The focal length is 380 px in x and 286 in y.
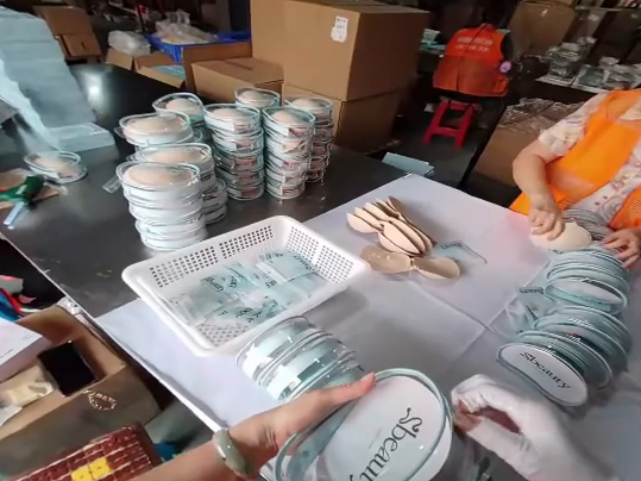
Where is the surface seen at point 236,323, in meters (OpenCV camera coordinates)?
(-0.172, 0.227, 0.765)

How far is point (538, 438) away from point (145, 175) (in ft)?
2.906

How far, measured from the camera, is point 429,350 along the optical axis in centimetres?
74.3

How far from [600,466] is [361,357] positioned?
48.1cm

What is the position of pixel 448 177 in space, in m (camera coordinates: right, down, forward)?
(0.982, -0.628, 2.900)

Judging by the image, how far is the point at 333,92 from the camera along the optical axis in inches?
92.59

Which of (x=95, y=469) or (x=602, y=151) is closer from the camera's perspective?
(x=95, y=469)

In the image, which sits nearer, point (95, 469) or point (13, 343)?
point (95, 469)

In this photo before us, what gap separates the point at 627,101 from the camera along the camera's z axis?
0.928m

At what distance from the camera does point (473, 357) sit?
0.737 meters

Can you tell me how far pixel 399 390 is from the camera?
0.344 meters

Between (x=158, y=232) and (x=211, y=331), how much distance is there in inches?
14.32

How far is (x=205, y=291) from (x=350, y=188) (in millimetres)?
911

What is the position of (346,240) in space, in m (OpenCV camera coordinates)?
(0.071, 0.002, 1.016)

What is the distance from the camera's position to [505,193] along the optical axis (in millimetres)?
2456

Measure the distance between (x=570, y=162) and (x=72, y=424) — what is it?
1.711 m

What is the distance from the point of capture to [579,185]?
1.052 m

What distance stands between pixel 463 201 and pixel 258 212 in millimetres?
699

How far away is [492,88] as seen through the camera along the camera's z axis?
2699 millimetres

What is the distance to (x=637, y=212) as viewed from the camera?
39.65 inches
